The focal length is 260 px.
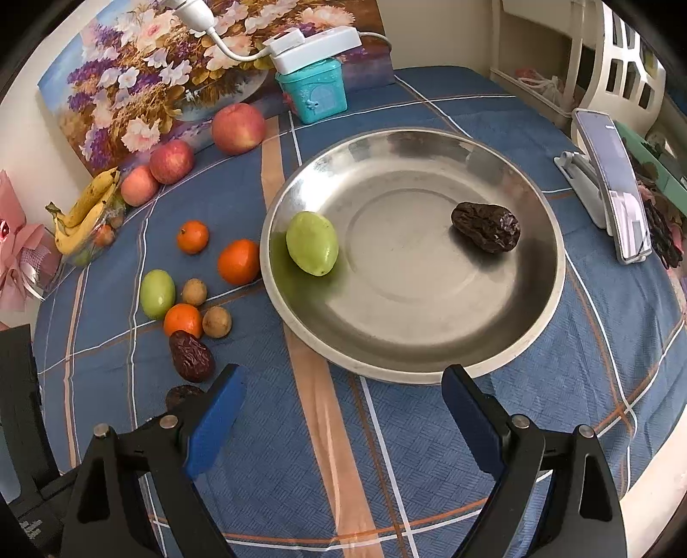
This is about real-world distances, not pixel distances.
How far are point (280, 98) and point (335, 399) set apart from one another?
0.430 metres

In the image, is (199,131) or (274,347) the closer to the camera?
(274,347)

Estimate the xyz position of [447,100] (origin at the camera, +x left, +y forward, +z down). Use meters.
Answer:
(-0.155, 0.290, -0.289)

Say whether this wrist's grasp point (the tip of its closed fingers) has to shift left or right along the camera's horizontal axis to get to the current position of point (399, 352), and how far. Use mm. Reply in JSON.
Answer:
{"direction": "right", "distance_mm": 36}

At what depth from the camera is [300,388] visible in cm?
17.5

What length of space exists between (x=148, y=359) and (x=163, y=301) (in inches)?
2.63

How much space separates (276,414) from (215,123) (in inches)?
13.98

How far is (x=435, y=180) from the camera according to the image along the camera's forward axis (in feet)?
0.735

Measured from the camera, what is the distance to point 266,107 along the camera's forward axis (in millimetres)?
336

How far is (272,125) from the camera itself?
337 mm

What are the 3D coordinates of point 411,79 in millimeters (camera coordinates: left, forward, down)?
(-123, 337, -382)

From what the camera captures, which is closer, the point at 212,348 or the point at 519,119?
the point at 212,348

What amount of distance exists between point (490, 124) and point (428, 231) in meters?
0.216

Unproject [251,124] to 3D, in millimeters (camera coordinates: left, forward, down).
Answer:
(120, 280, -225)

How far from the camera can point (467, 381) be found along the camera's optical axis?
87 millimetres

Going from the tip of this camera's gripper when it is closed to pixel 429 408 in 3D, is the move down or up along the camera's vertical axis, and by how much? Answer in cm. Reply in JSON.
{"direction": "down", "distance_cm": 3.7}

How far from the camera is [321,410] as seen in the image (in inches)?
6.51

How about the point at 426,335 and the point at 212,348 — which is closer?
the point at 426,335

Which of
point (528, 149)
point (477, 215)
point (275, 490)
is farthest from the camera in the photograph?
point (528, 149)

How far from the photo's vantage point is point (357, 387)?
0.168 metres

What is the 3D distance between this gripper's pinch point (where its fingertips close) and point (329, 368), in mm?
51

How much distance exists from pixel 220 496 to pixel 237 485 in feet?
0.074

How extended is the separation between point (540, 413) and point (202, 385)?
261 mm

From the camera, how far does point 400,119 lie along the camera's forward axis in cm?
28.0

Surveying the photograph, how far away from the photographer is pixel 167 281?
21.8 centimetres

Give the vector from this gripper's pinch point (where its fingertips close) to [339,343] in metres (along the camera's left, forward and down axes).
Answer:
(0.003, 0.032, -0.006)

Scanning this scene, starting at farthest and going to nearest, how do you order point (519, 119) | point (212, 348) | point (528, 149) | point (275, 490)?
point (519, 119)
point (528, 149)
point (212, 348)
point (275, 490)
